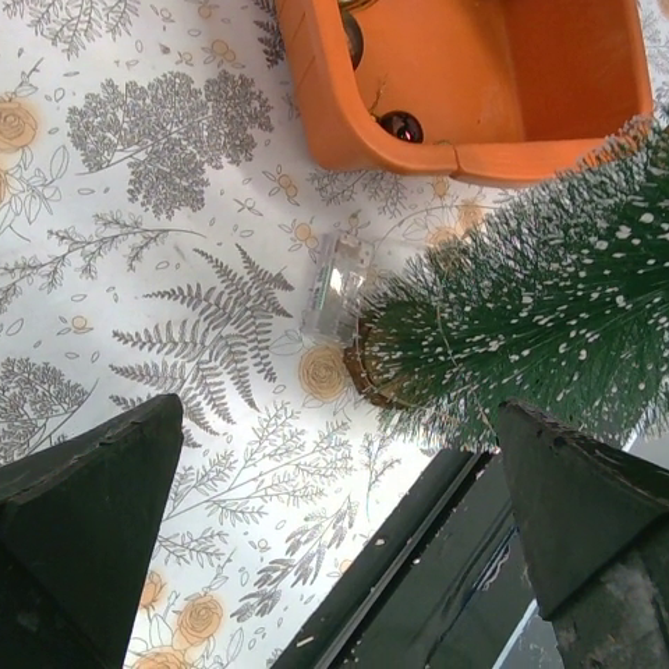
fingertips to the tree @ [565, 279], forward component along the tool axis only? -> 0.048 m
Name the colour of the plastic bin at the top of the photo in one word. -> Orange
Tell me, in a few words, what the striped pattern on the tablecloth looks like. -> Not striped; it has ferns and flowers.
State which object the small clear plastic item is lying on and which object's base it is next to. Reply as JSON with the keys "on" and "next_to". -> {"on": "patterned tablecloth", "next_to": "miniature tree"}
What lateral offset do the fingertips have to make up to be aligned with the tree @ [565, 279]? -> Right by 0.074 m
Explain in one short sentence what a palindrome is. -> A palindrome is a word or phrase that reads the same forwards and backwards.
